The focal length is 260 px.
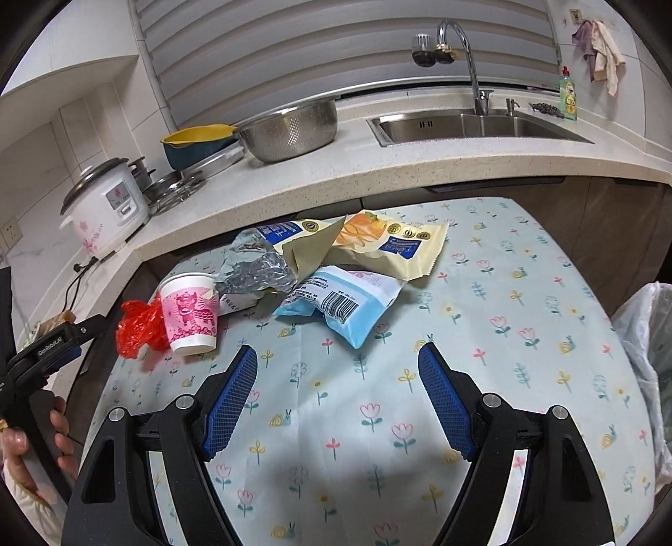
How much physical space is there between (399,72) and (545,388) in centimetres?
98.5

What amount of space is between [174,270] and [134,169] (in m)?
0.46

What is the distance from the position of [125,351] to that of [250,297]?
185 mm

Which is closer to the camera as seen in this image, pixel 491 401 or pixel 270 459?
pixel 491 401

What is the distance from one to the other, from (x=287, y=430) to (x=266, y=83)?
1.01 metres

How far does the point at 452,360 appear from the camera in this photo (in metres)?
0.19

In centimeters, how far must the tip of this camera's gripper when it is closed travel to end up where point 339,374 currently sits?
9.3

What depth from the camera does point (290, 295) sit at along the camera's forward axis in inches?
9.53

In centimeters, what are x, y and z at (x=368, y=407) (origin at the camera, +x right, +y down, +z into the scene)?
(2.4, 9.6, 18.4)

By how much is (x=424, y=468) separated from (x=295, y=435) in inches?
4.04

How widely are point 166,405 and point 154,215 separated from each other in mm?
625

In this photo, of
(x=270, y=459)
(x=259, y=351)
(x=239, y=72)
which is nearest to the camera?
(x=270, y=459)

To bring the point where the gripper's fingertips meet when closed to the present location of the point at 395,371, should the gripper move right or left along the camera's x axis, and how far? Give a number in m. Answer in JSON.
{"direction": "right", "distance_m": 0.046}

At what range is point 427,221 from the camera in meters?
0.34

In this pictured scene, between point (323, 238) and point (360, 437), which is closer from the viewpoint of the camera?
point (360, 437)

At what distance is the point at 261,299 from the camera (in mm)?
315

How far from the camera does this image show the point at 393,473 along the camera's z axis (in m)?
0.14

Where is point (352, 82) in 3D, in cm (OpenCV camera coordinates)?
(5.1, -70.3, 71.7)

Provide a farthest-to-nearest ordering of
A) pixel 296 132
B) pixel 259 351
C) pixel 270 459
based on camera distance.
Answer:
pixel 296 132 → pixel 259 351 → pixel 270 459

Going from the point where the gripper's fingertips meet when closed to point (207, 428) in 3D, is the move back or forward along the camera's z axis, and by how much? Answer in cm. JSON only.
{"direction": "back", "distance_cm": 6.5}

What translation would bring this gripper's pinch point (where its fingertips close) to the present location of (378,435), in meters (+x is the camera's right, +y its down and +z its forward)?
(0.028, 0.075, 0.036)

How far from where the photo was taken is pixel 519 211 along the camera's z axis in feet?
1.01

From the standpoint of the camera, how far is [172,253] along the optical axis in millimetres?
471

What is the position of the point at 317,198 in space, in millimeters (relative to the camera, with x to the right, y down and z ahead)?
(-31, -131, 390)

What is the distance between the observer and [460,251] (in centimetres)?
28.1

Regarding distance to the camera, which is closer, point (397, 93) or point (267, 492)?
point (267, 492)

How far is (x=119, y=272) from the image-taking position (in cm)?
40.8
